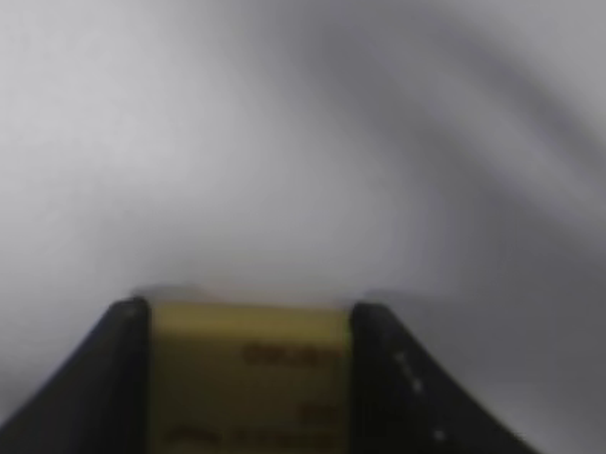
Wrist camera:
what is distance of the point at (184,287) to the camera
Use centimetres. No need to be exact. Close to 12 cm.
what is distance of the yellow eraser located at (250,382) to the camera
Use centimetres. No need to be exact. Close to 11 cm.
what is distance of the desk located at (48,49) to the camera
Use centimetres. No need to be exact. Close to 11 cm.
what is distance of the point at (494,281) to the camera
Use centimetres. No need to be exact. Close to 12 cm.
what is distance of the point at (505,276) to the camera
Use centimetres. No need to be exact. Close to 12 cm.
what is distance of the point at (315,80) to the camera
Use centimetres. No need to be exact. Close to 11 cm.
